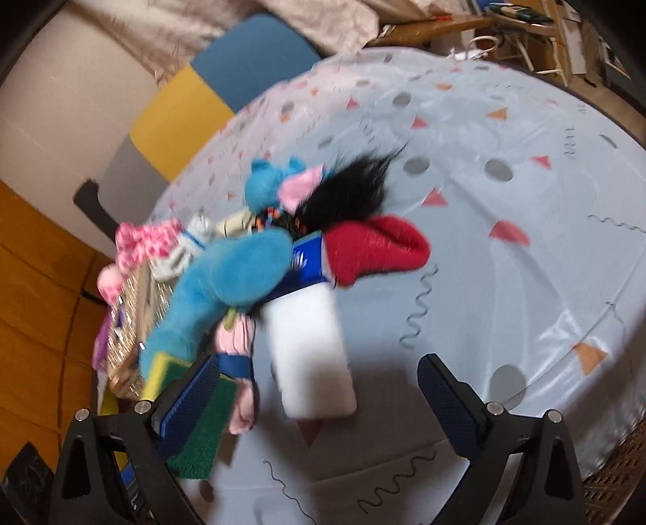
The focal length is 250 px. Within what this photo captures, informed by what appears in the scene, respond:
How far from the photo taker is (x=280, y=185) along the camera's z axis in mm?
277

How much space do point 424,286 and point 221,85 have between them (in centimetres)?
92.8

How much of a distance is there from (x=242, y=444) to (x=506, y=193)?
0.344 meters

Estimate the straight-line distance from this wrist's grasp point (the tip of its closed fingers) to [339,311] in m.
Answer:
0.085

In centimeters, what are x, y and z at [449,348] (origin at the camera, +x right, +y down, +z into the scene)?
(9.1, 4.6, 14.9)

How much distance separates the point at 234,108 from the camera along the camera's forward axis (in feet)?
2.247

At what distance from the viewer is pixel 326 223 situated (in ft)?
0.754

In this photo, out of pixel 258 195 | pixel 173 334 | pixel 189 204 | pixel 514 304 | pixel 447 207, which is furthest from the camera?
pixel 189 204

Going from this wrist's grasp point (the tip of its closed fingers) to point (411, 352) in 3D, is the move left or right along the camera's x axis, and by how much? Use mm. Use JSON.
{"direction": "right", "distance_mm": 66}

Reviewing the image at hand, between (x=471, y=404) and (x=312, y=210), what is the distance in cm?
21.0

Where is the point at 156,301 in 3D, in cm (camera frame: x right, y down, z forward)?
(-19.0, 2.3, 24.9)

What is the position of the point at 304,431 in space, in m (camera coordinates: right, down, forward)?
(-0.011, 0.121, 0.176)

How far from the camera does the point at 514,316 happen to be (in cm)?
13.0

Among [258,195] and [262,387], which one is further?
[258,195]

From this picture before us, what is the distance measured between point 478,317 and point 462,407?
0.103 meters

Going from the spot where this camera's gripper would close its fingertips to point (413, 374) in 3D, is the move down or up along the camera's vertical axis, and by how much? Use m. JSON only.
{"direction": "down", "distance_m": 0.028}

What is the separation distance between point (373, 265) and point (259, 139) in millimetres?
420

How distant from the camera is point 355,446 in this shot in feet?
0.493

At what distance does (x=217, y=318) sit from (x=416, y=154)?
274 mm

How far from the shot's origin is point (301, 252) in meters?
0.213

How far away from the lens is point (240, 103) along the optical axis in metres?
0.679

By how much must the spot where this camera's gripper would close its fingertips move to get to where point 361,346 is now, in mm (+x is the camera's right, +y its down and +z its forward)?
(33, 13, 57)

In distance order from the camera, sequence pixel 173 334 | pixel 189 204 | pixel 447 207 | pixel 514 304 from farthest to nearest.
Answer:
pixel 189 204
pixel 447 207
pixel 173 334
pixel 514 304

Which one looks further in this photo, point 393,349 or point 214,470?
point 214,470

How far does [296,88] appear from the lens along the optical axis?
1.416ft

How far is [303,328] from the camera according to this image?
0.187 meters

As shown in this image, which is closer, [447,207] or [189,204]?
[447,207]
